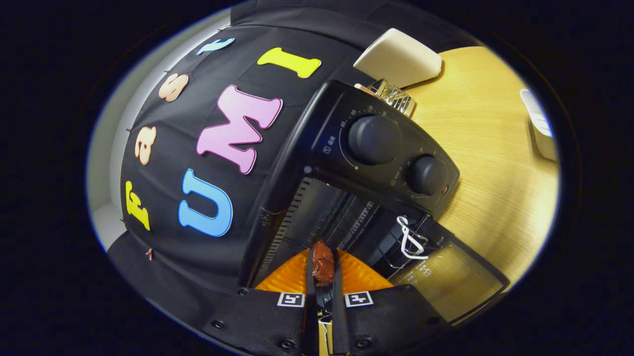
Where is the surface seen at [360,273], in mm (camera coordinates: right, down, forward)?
(26, 68, 91)

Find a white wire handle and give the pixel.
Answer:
[411, 240]

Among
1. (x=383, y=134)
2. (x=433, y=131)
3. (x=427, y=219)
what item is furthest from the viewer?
(x=433, y=131)

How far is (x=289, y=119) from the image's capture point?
0.604 meters

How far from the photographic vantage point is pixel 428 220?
0.134m

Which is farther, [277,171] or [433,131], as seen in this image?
[433,131]

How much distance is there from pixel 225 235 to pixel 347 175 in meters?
0.787

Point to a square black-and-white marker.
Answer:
(290, 299)

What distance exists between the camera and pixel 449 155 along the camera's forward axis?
0.180m

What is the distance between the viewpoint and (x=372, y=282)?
0.079 m

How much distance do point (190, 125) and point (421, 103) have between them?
0.895 metres

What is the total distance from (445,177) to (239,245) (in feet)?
2.738

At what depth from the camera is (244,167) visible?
628 mm

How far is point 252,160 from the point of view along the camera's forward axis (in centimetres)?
62.7

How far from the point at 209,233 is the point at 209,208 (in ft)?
0.509

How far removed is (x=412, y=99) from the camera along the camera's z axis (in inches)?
10.98

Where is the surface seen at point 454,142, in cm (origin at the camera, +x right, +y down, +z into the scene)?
(19.8, -7.2, 17.3)

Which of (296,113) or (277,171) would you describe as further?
(296,113)

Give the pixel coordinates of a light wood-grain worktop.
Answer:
[485, 148]

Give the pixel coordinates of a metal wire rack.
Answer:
(394, 94)

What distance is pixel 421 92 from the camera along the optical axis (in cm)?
27.2

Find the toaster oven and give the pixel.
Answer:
(317, 198)

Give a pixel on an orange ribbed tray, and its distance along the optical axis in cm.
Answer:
[292, 277], 8.7 cm
